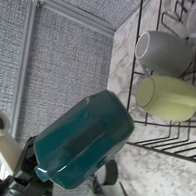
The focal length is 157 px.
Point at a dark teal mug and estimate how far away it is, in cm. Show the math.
Pixel: (82, 138)
Opposite edges: (37, 176), (124, 107)
Span in pixels = sqrt((124 - 37)**2 + (176 - 107)**2) = 111 px
Real span ~ 11.6 cm
Depth = focal length * real span / span in pixels = 157 * 11.6 / 111 = 16.4 cm
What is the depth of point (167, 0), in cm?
50.1
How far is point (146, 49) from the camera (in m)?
0.33
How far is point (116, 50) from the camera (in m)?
0.80
